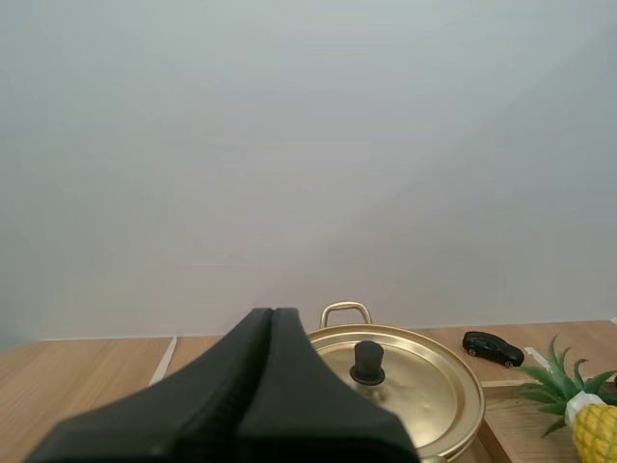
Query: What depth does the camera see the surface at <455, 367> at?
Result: The distance between the camera and the surface at <455, 367> comes out to 313 mm.
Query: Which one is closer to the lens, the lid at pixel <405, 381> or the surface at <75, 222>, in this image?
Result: In the comparison between the lid at pixel <405, 381> and the surface at <75, 222>, the closer to the camera is the lid at pixel <405, 381>.
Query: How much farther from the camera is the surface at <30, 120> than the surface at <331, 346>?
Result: Subtracting the depth of the surface at <331, 346> from that of the surface at <30, 120> gives 62 mm.
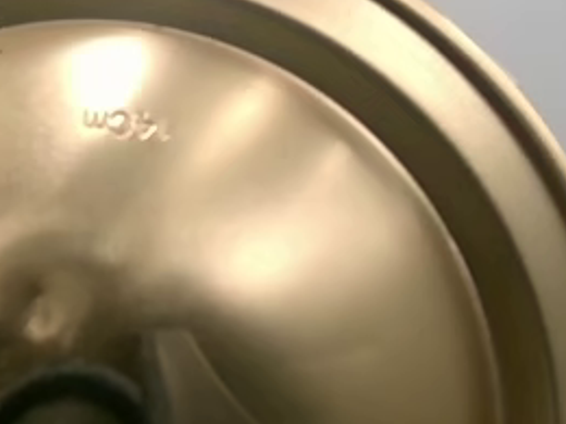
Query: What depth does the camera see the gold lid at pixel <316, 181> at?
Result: The distance between the camera and the gold lid at pixel <316, 181> comes out to 141 mm.
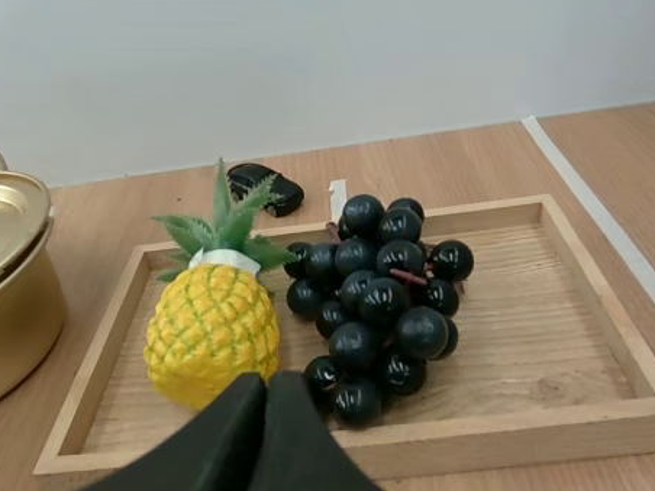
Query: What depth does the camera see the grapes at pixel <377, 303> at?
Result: The distance between the camera and the grapes at pixel <377, 303> comes out to 228 mm.
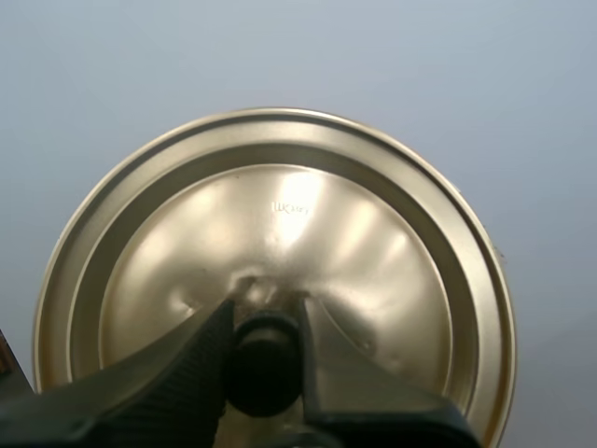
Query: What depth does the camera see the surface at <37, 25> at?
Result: The distance between the camera and the surface at <37, 25> comes out to 392 mm.
